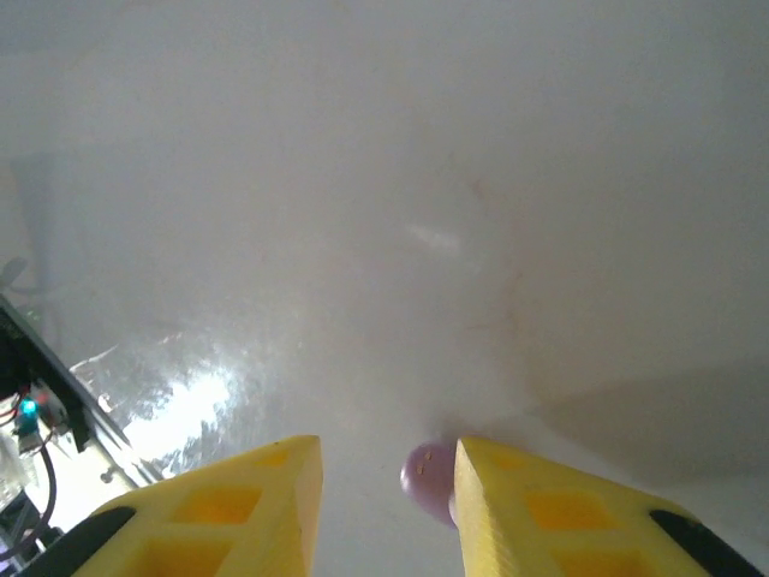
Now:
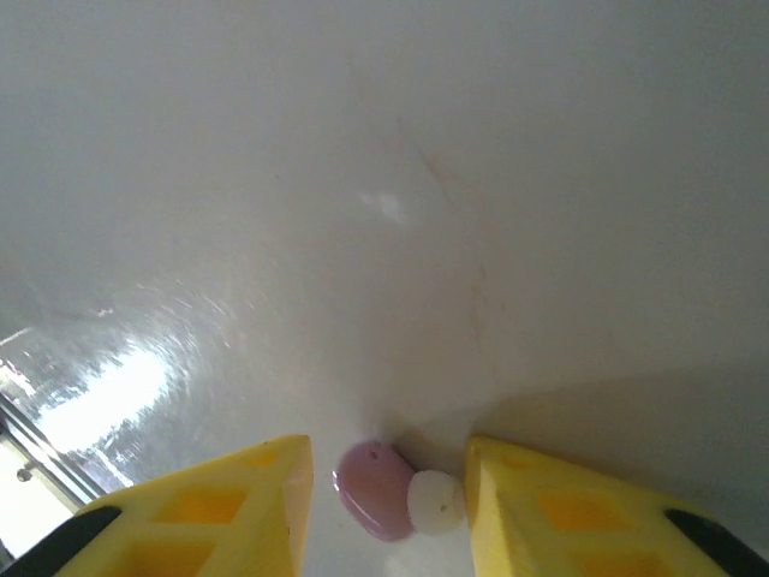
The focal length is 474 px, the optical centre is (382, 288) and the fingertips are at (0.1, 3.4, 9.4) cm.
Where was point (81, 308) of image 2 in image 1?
[175, 317]
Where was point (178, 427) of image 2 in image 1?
[251, 427]
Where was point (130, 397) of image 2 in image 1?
[209, 400]
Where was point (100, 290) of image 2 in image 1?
[192, 301]
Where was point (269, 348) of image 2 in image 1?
[338, 350]
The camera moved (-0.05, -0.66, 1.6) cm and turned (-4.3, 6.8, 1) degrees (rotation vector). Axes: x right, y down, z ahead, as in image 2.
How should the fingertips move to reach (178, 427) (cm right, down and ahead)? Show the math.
Match in image 1: (251, 427)
Lens distortion: small
Without the rotation = (251, 427) rotated by (4.3, -6.8, -1) degrees = (194, 397)
Parallax in y = 397 - 427 = -30 px
Pixels from centre = 397 - 288 = 109 px
Depth = (focal length · move down - pixels from centre · move ahead) / parallax = (474 · (-0.66) - 109 · 1.6) / (-30) = (-312.84 - 174.4) / (-30) = -487.24 / (-30) = 16.2 cm
Right of the camera = (x - centre x) · depth / focal length = (178 - 382) · 16.2 / 474 = -7.0 cm
Down from the camera = (y - centre y) · depth / focal length = (427 - 288) · 16.2 / 474 = 4.8 cm
Offset = (right, down, depth) - fingertips = (-7.0, 4.8, 16.2) - (0.1, 3.4, 9.4) = (-7.1, 1.4, 6.8) cm
Between the fingers? no
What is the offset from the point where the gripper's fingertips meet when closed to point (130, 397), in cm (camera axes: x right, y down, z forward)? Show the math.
Match in image 1: (209, 400)
Lens distortion: small
Without the rotation = (209, 400) rotated by (4.3, -6.8, -1) degrees = (147, 371)
Parallax in y = 371 - 397 = -26 px
Pixels from centre = 371 - 288 = 83 px
Depth = (focal length · move down - pixels from centre · move ahead) / parallax = (474 · (-0.66) - 83 · 1.6) / (-26) = (-312.84 - 132.8) / (-26) = -445.64 / (-26) = 17.1 cm
Right of the camera = (x - centre x) · depth / focal length = (130 - 382) · 17.1 / 474 = -9.1 cm
Down from the camera = (y - centre y) · depth / focal length = (397 - 288) · 17.1 / 474 = 3.9 cm
Offset = (right, down, depth) - fingertips = (-9.1, 3.9, 17.1) - (0.1, 3.4, 9.4) = (-9.2, 0.5, 7.7) cm
Between the fingers? no
